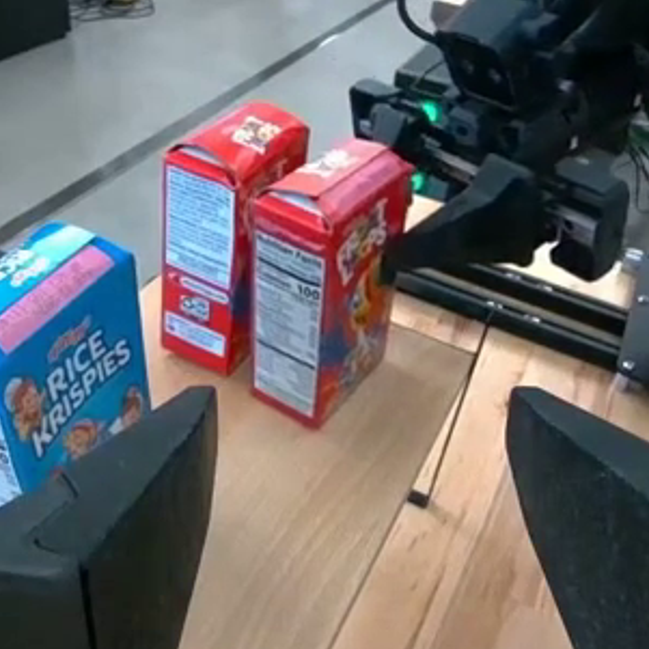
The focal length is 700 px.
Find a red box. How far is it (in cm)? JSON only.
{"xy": [330, 214], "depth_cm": 28.4}
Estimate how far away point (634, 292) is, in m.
0.680
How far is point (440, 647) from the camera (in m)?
0.422
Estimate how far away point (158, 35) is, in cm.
361.7
